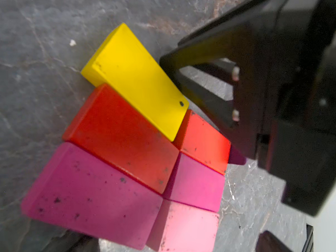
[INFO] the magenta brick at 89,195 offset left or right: 3.8 cm left
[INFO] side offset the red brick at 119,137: 2.8 cm left
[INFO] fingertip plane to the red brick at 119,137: 1.9 cm
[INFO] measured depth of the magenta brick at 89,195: 8.2 cm
